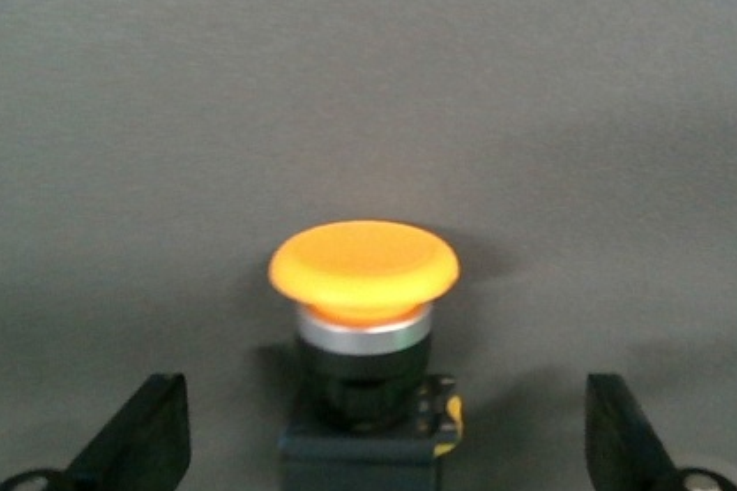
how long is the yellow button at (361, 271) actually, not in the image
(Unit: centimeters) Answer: ~4.1 centimeters
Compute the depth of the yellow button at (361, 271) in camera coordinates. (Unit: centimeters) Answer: ~14.5 centimeters
